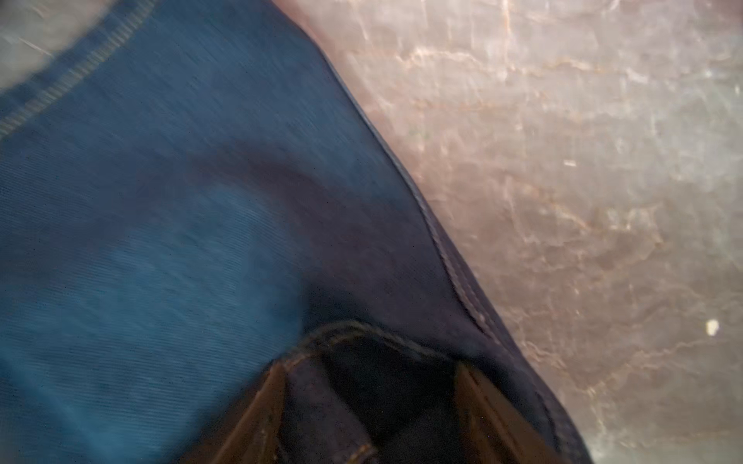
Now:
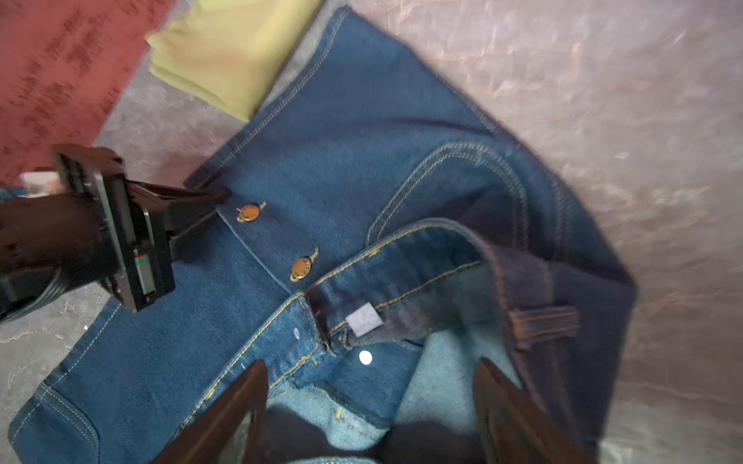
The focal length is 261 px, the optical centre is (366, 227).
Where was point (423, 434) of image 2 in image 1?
out of view
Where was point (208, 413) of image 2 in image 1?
on the gripper
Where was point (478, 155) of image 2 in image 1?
moved
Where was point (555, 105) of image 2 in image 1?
[487, 86]
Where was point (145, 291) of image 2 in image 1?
moved
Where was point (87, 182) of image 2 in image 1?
out of view
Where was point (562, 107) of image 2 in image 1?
[497, 90]
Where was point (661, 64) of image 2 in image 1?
[601, 37]
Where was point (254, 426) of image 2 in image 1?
on the gripper
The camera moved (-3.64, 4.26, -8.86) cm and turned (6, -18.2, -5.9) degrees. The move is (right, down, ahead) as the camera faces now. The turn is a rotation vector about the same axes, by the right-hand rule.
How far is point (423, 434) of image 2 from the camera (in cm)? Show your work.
Same point in image 1: out of view, so can't triangulate
Depth by eye ~ 16.6 cm
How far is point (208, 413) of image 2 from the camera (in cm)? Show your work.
Same point in image 1: it moves with the camera, so can't triangulate
Depth by eye ~ 6.9 cm
